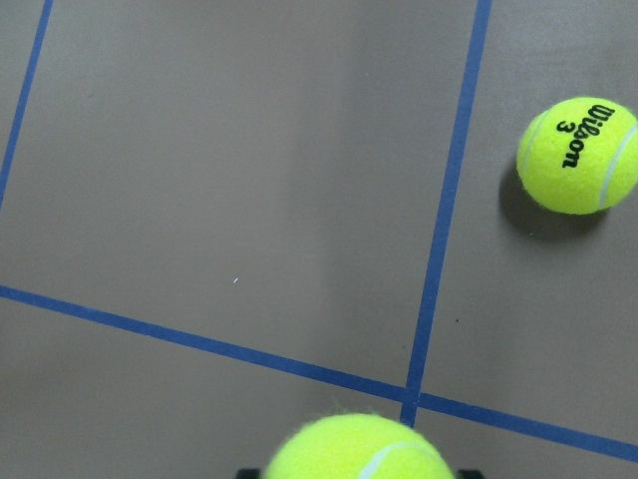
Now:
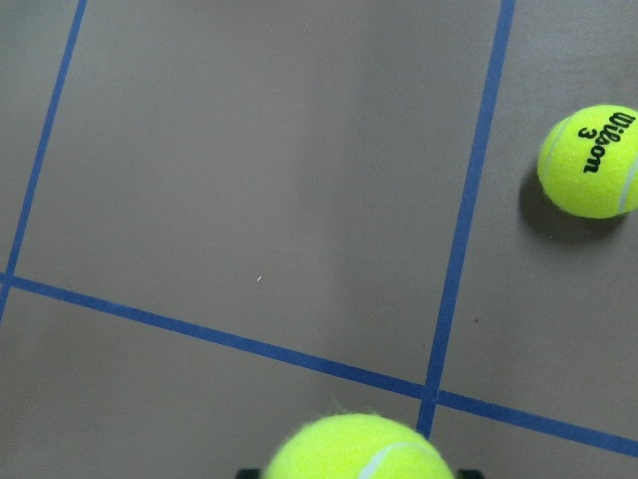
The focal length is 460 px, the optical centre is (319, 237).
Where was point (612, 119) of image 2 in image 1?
[591, 112]
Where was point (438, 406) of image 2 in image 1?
[419, 409]
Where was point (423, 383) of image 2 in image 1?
[403, 386]
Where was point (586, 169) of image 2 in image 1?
[565, 163]
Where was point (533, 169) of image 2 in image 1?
[513, 164]
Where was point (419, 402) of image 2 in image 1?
[400, 405]
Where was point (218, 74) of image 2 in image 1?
[191, 70]
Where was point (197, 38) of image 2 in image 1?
[169, 32]
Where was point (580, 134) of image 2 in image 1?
[559, 128]
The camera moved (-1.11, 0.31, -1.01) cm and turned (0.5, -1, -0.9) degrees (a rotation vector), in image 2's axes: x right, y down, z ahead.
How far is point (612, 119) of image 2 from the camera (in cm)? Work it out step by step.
Match in image 1: (591, 112)
Lens distortion: small
Without the rotation = (591, 112) rotated by (-0.5, 1, 0.9) degrees = (603, 119)
Disparity in x = 603 − 612 = -9 px, too small to triangulate
Depth by eye ≈ 26.1 cm
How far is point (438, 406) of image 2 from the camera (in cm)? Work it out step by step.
Match in image 1: (419, 409)
Lens distortion: small
Without the rotation = (419, 409) rotated by (-0.5, 1, 0.9) degrees = (425, 416)
Disparity in x = 425 − 438 = -13 px
Pixels from centre = 425 − 319 = 106 px
Depth = (focal length × move right − pixels from centre × move ahead) / disparity = (460 × (-1.11) − 106 × (-1.01)) / (-13) = (-510.6 − (-107.06)) / (-13) = -403.54 / (-13) = 31.0 cm
